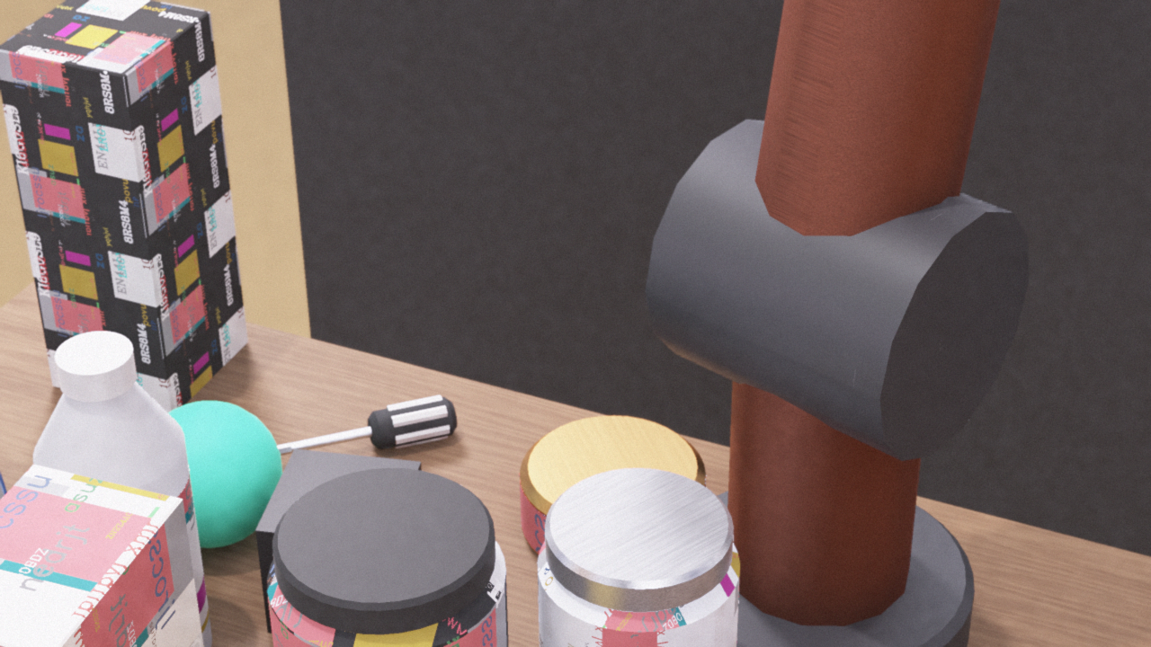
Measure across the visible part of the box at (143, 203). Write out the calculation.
Actual span ≈ 10.1 cm
Endpoints: (22, 217), (230, 193)
Span in pixels = √((230 − 22)² + (217 − 193)²) = 209 px
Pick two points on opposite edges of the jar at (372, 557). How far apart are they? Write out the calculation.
Actual span ≈ 8.6 cm
Endpoints: (273, 557), (504, 557)
Span in pixels = 504 − 273 = 231 px
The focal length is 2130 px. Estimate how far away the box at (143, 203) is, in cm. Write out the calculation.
Depth = focal length × actual span / span in pixels = 2130 × 10.1 / 209 = 102.9 cm
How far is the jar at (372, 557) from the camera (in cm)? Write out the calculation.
Depth = focal length × actual span / span in pixels = 2130 × 8.6 / 231 = 79.3 cm
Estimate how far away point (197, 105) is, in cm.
101.7
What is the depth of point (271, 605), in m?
0.775
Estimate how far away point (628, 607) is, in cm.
77.3
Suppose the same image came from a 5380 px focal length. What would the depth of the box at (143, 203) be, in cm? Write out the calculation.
Depth = focal length × actual span / span in pixels = 5380 × 10.1 / 209 = 260.0 cm
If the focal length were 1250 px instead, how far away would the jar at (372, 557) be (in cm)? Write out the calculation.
Depth = focal length × actual span / span in pixels = 1250 × 8.6 / 231 = 46.5 cm
